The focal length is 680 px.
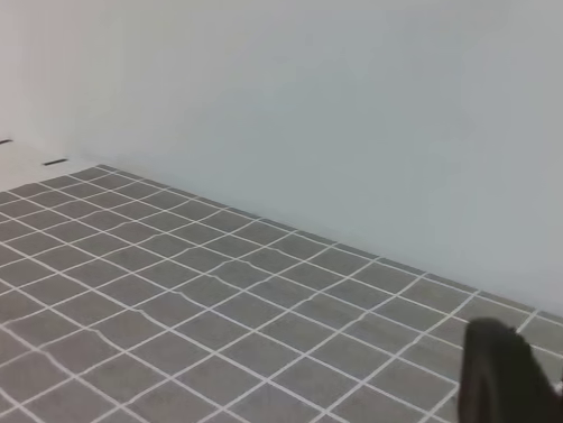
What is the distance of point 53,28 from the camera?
2.856 ft

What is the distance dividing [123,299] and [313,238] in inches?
7.90

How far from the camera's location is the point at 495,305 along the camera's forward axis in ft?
1.765

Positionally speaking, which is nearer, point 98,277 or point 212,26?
point 98,277

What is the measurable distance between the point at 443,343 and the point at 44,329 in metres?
0.285

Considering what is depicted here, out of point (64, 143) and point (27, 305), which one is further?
point (64, 143)

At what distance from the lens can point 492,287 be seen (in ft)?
1.843

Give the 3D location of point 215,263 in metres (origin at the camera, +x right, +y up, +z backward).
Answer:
(-0.058, -0.046, -0.602)

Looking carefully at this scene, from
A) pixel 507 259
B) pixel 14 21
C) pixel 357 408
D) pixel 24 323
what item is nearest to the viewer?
pixel 357 408

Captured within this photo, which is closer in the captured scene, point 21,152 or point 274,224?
point 274,224

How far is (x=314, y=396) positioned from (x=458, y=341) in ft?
0.413

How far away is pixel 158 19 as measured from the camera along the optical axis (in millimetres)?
734

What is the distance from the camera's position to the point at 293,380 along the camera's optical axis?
43.5 centimetres

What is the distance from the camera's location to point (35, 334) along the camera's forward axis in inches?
19.04

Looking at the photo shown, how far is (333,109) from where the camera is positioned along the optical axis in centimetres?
61.5

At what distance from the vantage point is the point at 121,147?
84.6 centimetres

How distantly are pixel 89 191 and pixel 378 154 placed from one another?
354 millimetres

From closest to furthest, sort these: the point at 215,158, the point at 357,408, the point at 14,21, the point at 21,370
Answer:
1. the point at 357,408
2. the point at 21,370
3. the point at 215,158
4. the point at 14,21

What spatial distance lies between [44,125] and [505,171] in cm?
66.3

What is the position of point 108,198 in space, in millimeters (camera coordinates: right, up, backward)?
(-192, 15, -757)

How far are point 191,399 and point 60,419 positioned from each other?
2.99 inches

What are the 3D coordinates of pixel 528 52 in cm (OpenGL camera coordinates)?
(17.5, 11.3, -48.8)

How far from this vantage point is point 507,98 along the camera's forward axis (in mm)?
507
